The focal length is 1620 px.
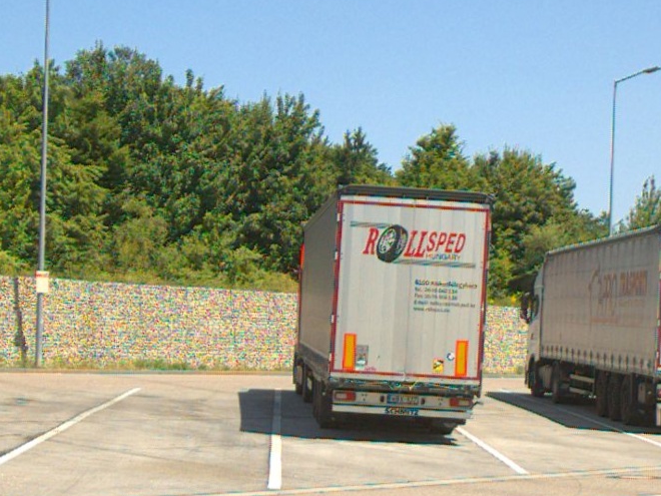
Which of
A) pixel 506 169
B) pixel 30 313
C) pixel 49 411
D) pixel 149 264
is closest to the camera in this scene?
pixel 49 411

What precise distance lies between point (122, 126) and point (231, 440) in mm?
34067

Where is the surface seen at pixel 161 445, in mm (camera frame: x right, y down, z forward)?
(-2481, 2761, 23581)

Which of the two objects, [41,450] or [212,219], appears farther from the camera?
[212,219]

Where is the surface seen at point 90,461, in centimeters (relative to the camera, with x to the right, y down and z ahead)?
(-312, 264, 2088)

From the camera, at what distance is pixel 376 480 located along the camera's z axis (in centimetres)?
2010

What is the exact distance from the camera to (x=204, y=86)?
5914cm

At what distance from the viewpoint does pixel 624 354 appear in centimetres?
3509

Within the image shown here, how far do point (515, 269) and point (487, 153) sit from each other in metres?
6.44

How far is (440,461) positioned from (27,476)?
7.04 metres

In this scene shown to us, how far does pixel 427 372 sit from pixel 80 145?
3090 centimetres

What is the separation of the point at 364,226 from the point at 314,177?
3497 cm

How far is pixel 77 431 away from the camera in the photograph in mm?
25601

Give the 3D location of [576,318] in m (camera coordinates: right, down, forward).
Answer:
(6.21, 1.69, 40.88)

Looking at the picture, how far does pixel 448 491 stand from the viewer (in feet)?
62.0

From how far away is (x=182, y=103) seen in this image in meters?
58.0

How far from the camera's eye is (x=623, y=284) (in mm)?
35616

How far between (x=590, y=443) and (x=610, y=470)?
189 inches

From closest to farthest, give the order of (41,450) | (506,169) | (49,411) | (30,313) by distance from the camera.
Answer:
1. (41,450)
2. (49,411)
3. (30,313)
4. (506,169)

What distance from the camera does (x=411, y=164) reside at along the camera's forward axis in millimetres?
72110

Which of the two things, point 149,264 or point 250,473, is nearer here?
point 250,473

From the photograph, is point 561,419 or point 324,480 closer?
point 324,480

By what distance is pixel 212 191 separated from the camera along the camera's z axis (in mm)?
57572
